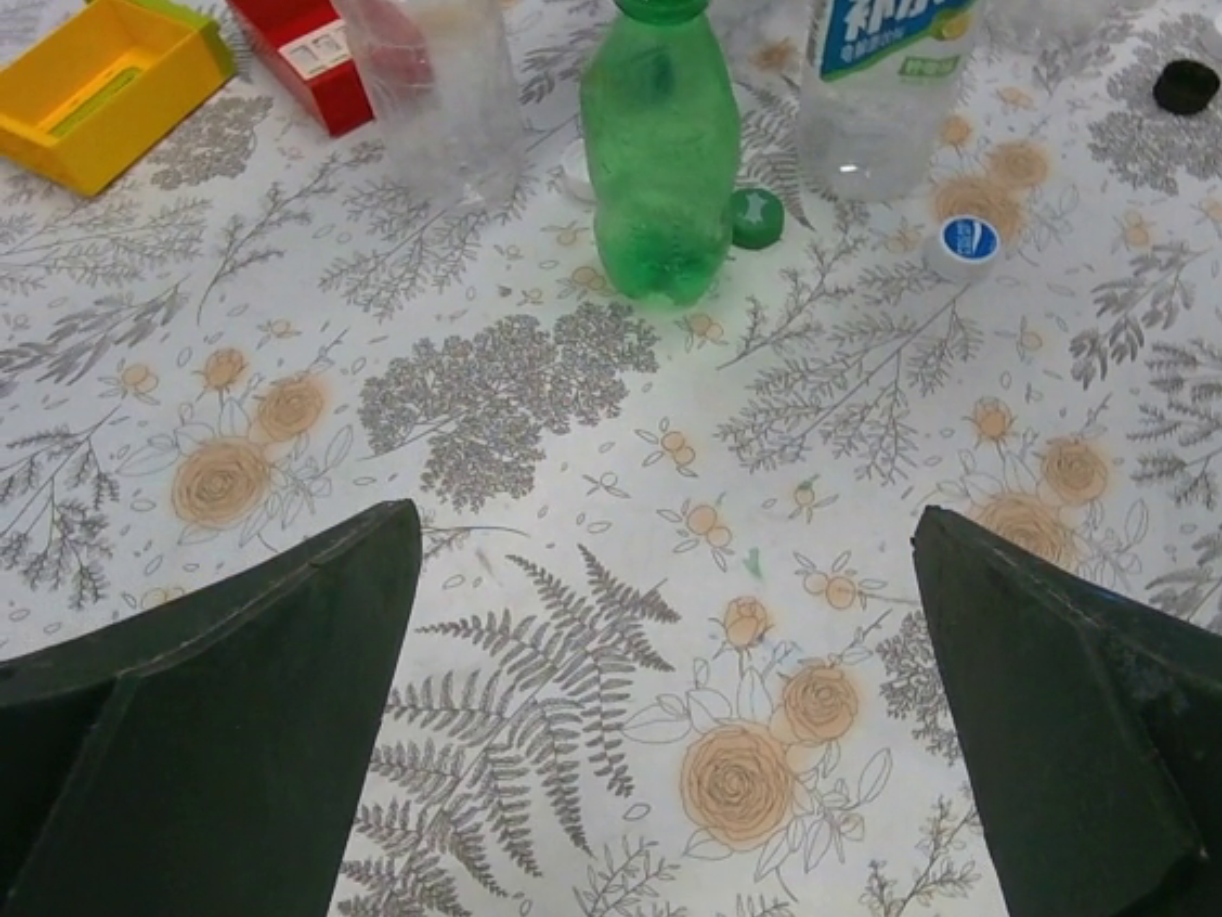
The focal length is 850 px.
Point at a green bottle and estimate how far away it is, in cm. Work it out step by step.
Location: (661, 124)
Opposite edges: (584, 123), (735, 105)
Size in the image = √((735 - 584)² + (123 - 105)²) = 152 px
Real size ≈ 5.5 cm
Depth = focal length · real size / size in the image = 850 · 5.5 / 152 = 30.8 cm
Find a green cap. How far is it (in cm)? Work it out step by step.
Location: (759, 211)
Opposite edges: (757, 187), (757, 250)
Size in the image = 250 - 187 = 63 px
Real size ≈ 3.1 cm
Depth = focal length · real size / size in the image = 850 · 3.1 / 63 = 41.8 cm
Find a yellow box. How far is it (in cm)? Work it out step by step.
Location: (122, 57)
Opposite edges: (52, 35), (146, 148)
Size in the image = √((146 - 52)² + (148 - 35)²) = 147 px
Real size ≈ 7.8 cm
Depth = focal length · real size / size in the image = 850 · 7.8 / 147 = 45.1 cm
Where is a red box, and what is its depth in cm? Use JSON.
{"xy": [291, 24], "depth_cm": 47.6}
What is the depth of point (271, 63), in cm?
44.8
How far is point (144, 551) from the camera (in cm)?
33.3
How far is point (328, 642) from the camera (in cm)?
11.3
